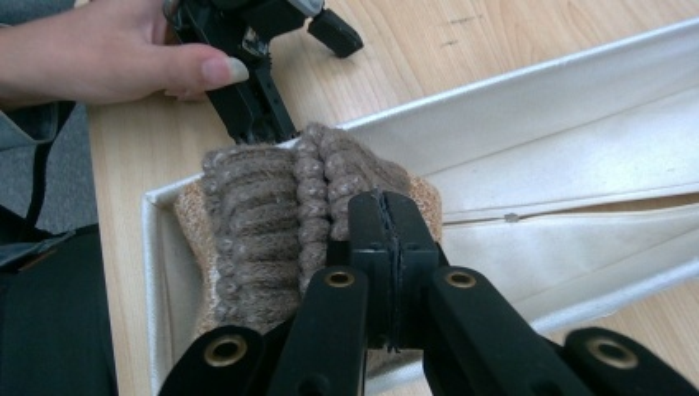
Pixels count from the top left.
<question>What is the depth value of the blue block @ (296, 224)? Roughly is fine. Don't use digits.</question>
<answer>no blue block visible</answer>
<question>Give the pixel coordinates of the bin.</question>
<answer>(579, 108)</answer>
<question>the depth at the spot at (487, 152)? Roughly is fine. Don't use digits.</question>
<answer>two hundred forty-eight millimetres</answer>
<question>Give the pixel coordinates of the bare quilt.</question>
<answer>no bare quilt in view</answer>
